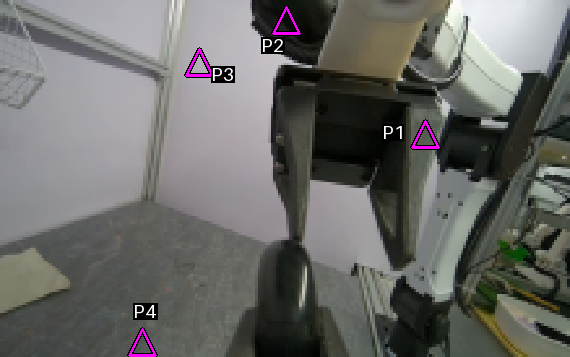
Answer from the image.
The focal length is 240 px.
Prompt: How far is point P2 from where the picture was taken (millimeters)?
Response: around 187 millimeters

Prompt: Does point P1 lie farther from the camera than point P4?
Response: nope

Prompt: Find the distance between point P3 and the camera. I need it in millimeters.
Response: around 758 millimeters

